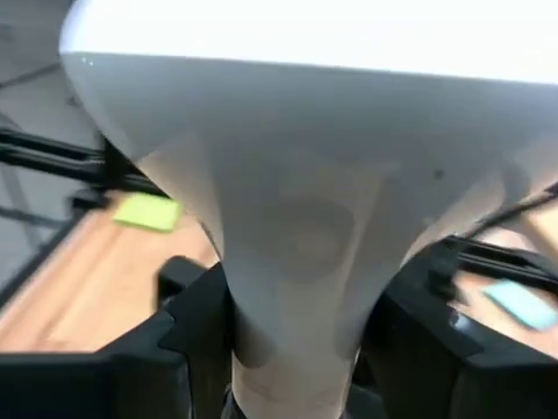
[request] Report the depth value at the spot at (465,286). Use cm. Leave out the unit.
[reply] 53.6
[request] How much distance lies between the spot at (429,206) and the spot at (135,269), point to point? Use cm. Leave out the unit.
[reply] 38.8
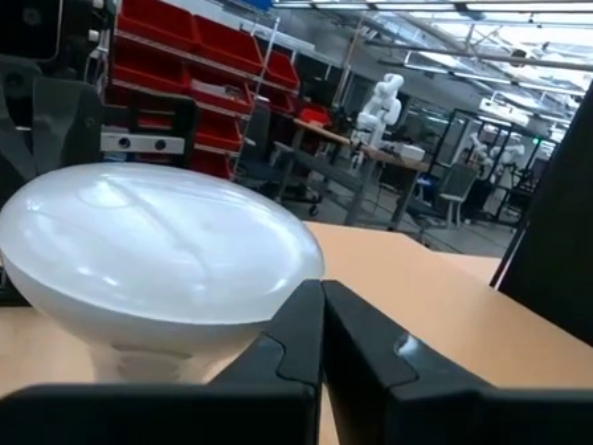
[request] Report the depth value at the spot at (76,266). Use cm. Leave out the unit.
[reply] 10.1
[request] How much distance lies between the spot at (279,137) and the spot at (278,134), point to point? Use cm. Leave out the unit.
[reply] 3.4
